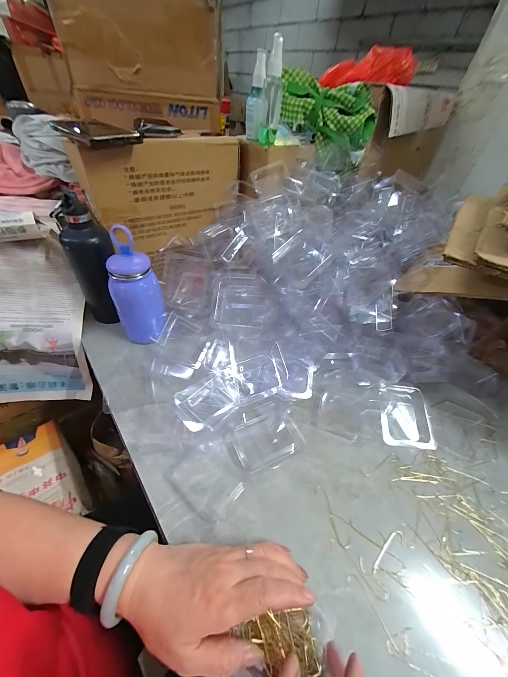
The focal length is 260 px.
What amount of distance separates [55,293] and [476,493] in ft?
2.354

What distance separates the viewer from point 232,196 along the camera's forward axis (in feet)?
1.617

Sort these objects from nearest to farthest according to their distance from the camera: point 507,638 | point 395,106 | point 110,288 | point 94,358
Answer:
point 507,638, point 110,288, point 94,358, point 395,106

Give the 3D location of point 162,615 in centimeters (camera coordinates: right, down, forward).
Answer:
(-7.2, 21.7, 20.0)

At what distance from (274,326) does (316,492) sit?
0.255 metres

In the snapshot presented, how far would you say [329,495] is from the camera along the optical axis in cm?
31.1

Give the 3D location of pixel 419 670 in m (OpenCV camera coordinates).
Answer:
(0.142, 0.286, 0.220)

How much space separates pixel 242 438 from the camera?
1.151 feet

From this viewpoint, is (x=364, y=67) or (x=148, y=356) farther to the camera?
(x=364, y=67)

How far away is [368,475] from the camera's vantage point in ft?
1.092

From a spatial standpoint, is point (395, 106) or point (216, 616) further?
point (395, 106)

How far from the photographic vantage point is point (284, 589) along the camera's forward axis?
206mm

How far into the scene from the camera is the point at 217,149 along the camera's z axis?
0.484m

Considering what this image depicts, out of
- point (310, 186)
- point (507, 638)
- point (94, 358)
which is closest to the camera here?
point (507, 638)

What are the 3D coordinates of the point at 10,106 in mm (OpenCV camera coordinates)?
(-613, -587, 644)

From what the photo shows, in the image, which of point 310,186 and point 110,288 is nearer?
point 110,288

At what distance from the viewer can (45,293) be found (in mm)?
459

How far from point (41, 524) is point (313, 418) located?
1.089 ft

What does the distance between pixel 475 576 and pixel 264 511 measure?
8.99 inches

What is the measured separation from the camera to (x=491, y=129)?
25.51 inches

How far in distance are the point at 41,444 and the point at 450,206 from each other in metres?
1.107

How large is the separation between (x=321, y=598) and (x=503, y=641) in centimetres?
17.1

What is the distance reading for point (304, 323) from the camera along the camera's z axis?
45.1 centimetres
